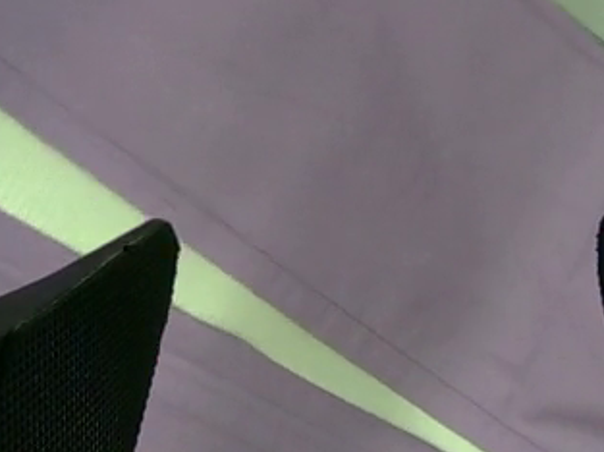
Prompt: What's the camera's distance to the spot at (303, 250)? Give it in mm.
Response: 332

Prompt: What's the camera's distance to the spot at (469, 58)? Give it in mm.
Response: 343

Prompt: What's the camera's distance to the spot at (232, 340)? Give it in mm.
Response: 328

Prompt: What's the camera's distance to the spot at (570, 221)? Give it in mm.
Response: 364

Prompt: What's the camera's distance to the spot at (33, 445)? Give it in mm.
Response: 98

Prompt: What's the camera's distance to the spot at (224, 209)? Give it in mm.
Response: 322

